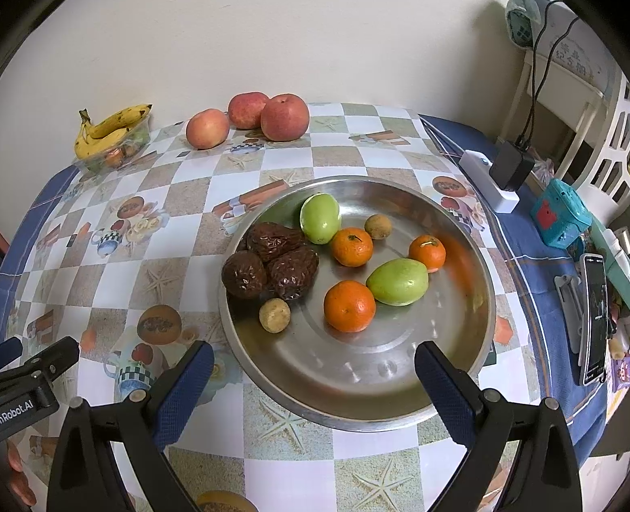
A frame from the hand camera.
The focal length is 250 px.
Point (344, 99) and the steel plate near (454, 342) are 49 centimeters apart.
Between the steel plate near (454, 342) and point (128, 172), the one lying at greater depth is point (128, 172).
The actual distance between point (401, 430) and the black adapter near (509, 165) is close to 34 centimeters.
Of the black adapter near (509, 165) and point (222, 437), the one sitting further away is the black adapter near (509, 165).
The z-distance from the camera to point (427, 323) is 20 centimeters.
